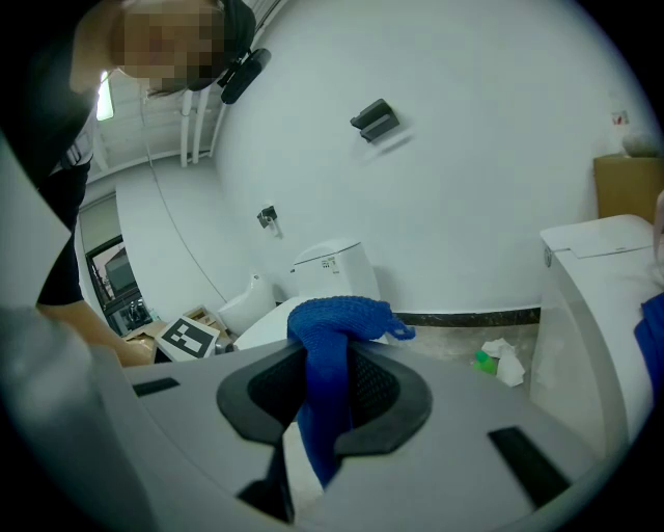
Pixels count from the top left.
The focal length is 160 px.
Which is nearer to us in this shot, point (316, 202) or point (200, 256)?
point (316, 202)
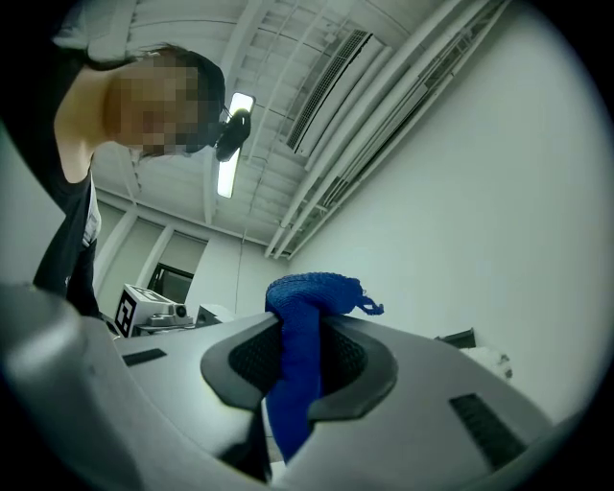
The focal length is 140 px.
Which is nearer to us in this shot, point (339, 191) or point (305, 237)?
point (339, 191)
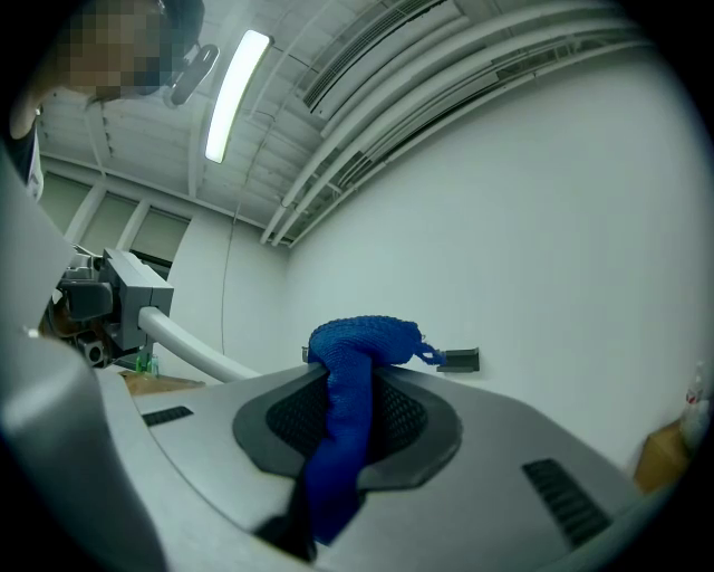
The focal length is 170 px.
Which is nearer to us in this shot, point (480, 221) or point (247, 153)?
point (480, 221)
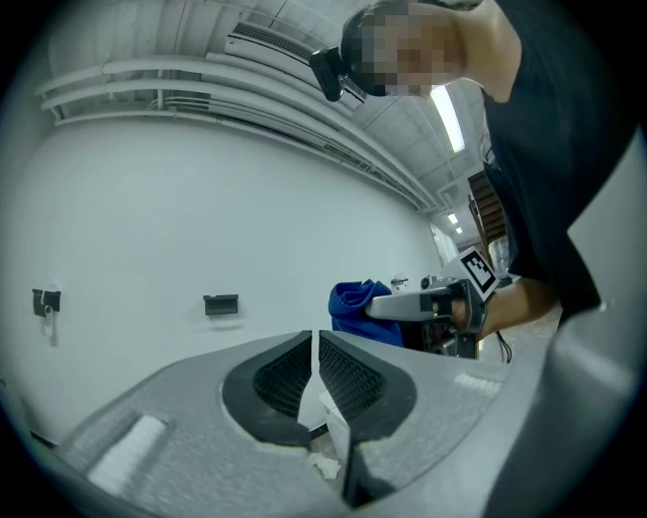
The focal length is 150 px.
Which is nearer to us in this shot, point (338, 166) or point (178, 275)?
point (178, 275)
